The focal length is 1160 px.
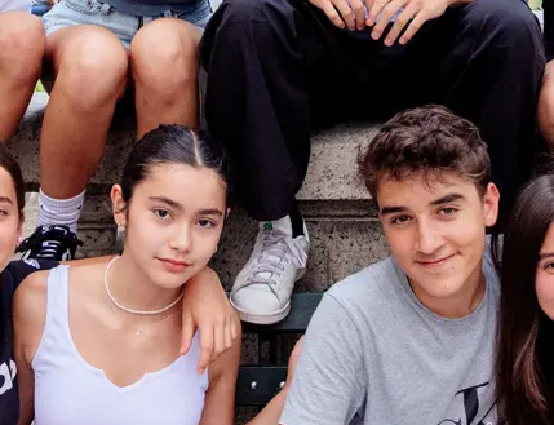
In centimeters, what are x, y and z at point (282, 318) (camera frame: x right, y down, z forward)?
(1, 24, 263)

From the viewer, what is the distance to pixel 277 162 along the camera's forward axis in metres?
2.53

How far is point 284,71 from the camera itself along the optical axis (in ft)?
8.44

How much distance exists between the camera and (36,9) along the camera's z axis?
7.84 m

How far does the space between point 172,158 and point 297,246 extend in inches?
17.3

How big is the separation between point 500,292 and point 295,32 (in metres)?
0.72

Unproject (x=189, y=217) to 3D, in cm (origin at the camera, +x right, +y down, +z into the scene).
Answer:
(-18, 1, 238)

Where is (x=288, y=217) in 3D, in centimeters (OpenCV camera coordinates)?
(3, 1, 267)

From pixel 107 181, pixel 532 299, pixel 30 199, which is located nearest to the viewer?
pixel 532 299

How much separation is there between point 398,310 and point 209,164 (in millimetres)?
493

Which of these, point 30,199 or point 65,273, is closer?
point 65,273

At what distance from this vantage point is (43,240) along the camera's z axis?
2.69 metres

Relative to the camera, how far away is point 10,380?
2472 mm

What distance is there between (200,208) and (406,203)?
1.36ft

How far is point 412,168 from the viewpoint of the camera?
232 cm

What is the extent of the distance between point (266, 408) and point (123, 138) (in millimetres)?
732

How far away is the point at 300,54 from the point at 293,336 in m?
0.71

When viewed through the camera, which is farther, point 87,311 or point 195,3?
point 195,3

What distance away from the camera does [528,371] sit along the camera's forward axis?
2368 millimetres

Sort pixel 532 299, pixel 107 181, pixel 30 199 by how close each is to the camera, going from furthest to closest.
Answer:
pixel 30 199
pixel 107 181
pixel 532 299

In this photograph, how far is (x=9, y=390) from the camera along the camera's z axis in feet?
8.10

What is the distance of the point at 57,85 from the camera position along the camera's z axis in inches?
101
